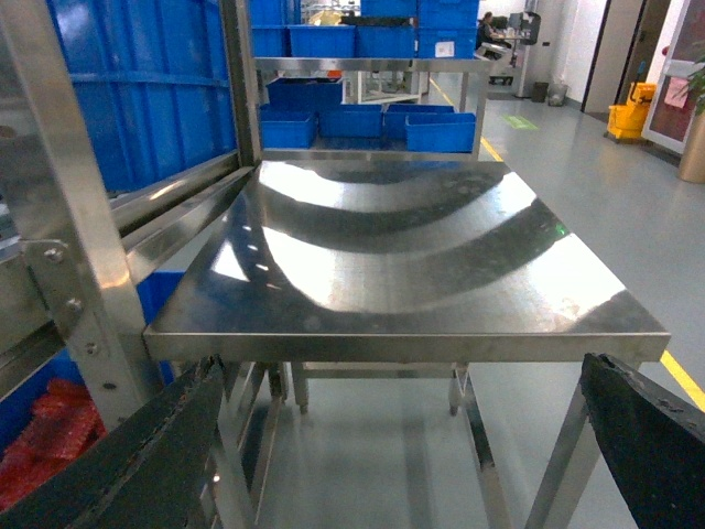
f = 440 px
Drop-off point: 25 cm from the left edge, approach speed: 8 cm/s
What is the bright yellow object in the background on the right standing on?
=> It is standing on the grey floor.
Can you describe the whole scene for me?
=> A shiny metal table with nothing on it stands in the middle of the view, with two dark gripper fingers at the lower edges. Blue plastic bins are stacked on metal racks to the left and behind it. Further back there is a person, a yellow object and an open walkway.
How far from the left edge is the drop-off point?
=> The drop-off point is 25 cm from the left edge.
Find the difference in distance from the camera, the point at [275, 377] versus the bare steel worktable at [398, 248].
=> About 705 millimetres
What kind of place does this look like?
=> It looks like an indoor workshop or warehouse with a smooth grey floor.
Estimate how far from the lens the point at [170, 203] is.
=> About 646 millimetres
What's the range from the camera to the point at [680, 478]?
=> About 74 millimetres
